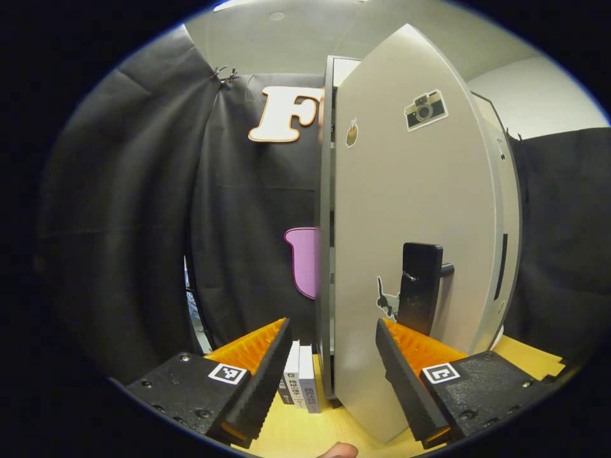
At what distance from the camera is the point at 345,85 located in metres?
0.28

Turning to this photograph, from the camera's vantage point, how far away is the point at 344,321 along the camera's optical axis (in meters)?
0.28

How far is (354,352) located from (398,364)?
223 millimetres

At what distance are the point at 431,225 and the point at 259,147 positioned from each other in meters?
0.63

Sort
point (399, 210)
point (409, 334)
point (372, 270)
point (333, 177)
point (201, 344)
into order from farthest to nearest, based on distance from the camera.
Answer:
point (201, 344) → point (333, 177) → point (372, 270) → point (399, 210) → point (409, 334)

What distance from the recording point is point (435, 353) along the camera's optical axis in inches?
2.73

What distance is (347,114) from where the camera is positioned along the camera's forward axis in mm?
270

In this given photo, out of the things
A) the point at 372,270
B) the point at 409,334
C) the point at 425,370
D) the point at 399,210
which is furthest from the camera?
the point at 372,270

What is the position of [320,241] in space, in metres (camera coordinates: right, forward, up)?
(0.023, 0.313, -0.022)

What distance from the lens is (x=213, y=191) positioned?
60.3cm

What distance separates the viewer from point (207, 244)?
0.59 m

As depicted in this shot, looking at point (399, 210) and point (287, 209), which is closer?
point (399, 210)

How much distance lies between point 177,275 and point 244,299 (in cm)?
26.1

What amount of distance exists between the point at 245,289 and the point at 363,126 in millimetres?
639

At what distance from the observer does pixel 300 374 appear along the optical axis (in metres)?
0.33

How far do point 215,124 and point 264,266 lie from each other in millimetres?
598

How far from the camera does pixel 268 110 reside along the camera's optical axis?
609 mm

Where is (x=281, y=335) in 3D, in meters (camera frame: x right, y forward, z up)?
(-0.017, 0.108, -0.073)

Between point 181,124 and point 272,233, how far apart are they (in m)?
0.50

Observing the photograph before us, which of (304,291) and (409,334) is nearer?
(409,334)

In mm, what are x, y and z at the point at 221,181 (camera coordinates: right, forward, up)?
(-281, 616, 175)

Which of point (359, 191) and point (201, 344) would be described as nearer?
point (359, 191)

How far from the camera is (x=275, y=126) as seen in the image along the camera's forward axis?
61.1cm
